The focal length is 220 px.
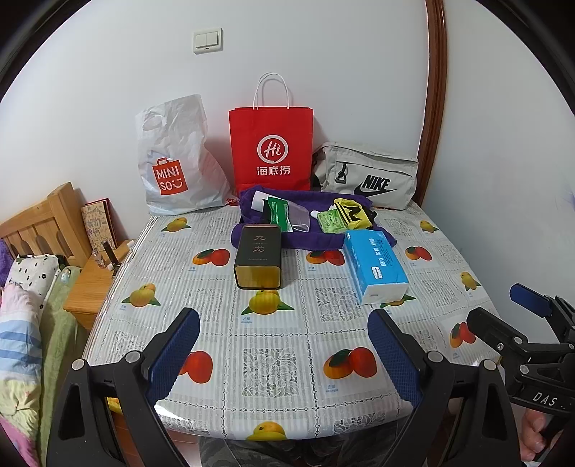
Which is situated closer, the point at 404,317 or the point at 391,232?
the point at 404,317

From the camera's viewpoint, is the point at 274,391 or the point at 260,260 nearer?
the point at 274,391

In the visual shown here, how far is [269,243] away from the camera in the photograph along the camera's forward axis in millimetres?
404

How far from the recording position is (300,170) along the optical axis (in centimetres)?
61.7

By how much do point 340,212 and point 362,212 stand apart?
63mm

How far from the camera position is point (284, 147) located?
22.24 inches

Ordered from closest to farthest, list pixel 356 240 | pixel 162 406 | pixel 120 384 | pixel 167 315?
1. pixel 120 384
2. pixel 162 406
3. pixel 167 315
4. pixel 356 240

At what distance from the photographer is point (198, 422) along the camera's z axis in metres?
0.212

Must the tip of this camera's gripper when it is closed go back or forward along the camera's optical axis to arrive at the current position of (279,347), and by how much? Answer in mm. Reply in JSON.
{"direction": "forward", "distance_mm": 182}

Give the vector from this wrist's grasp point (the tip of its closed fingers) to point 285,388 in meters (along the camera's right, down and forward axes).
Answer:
(0.003, 0.158, 0.133)

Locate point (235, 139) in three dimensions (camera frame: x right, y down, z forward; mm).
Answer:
(-131, -299, 538)

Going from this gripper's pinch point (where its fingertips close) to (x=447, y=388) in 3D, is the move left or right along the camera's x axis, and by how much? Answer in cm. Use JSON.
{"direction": "right", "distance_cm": 5.7}

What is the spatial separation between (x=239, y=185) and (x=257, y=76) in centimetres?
35.7

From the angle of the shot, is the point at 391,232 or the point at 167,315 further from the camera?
the point at 391,232

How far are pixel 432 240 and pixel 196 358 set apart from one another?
0.642 metres

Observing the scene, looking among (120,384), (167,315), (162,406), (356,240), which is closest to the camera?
(120,384)

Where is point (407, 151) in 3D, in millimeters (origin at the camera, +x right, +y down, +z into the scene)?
(496, -394, 720)

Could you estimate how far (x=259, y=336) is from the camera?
1.068 feet

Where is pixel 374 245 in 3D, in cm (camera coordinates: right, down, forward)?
(17.9, -0.9, 41.2)

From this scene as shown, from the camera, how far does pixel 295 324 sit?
1.129 ft

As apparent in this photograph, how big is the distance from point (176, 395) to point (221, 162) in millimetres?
664

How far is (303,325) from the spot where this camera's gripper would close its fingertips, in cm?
23.1

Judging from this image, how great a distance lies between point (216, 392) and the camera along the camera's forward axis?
0.823 feet

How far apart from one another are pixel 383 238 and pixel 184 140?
20.07 inches

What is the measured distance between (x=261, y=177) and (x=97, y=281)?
0.702 metres

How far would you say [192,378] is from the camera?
10.36 inches

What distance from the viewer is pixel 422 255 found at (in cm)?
48.1
